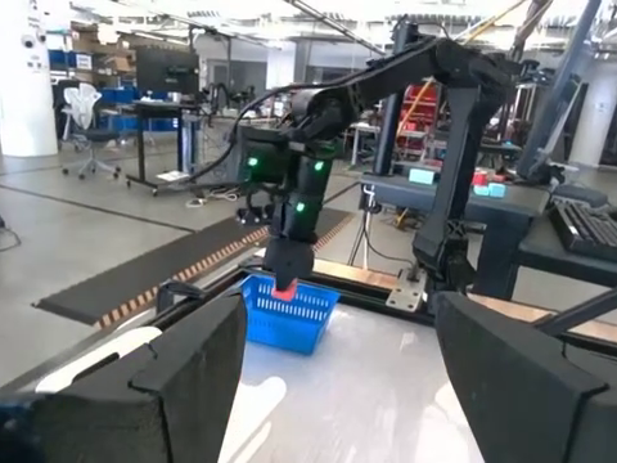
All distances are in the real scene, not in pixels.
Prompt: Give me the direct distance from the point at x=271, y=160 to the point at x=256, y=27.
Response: around 5.162 m

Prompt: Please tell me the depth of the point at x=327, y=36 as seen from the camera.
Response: around 4.955 m

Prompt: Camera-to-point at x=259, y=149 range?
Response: around 0.492 m

